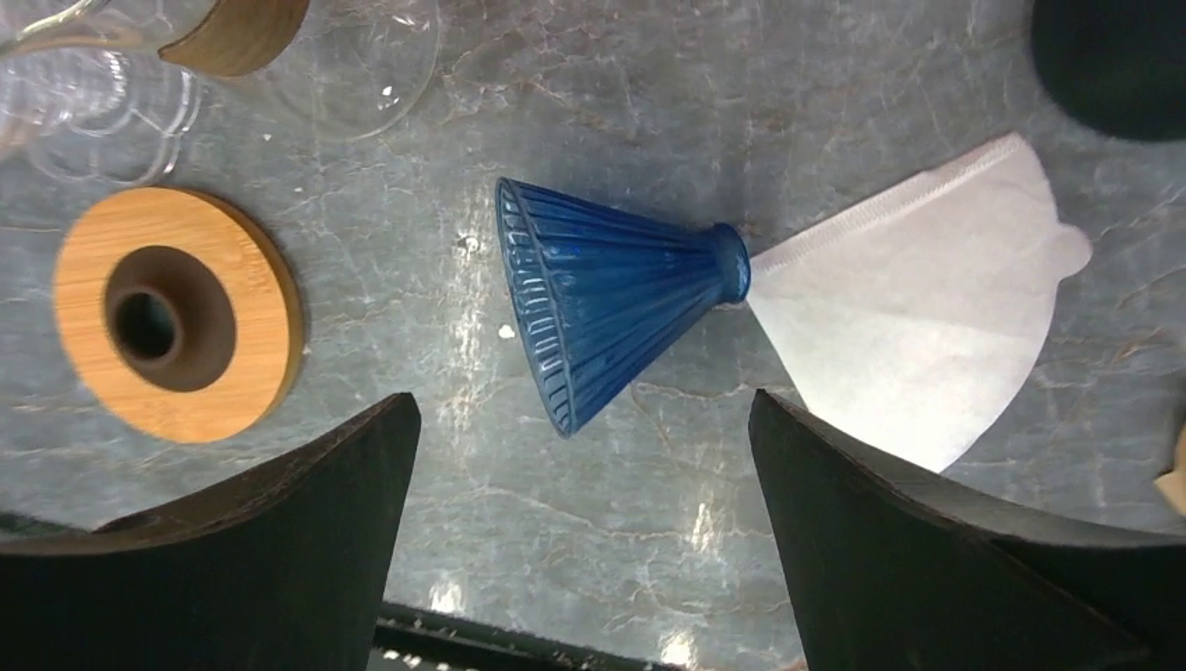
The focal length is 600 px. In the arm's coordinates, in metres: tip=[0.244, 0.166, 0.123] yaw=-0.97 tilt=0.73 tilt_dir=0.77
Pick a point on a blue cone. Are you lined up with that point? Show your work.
Blue cone: at (620, 276)
Going straight down, the gripper lands at: (605, 367)
Error right in the picture ≈ 0.005 m
Error up in the picture ≈ 0.028 m
Picture right, in the arm's axes = (cos(yaw), sin(yaw)) = (cos(-0.97), sin(-0.97)) = (0.565, -0.825)
Picture up, in the arm's axes = (-sin(yaw), cos(yaw)) = (0.825, 0.565)
Move = error right × picture right + error up × picture up = 0.005 × (0.565, -0.825) + 0.028 × (0.825, 0.565) = (0.026, 0.012) m
Target = tip + move = (0.244, 0.166) + (0.026, 0.012) = (0.270, 0.178) m
Distance to move = √(0.026² + 0.012²) = 0.029 m
Lined up (within 0.02 m)? 0.029 ≥ 0.02, so no
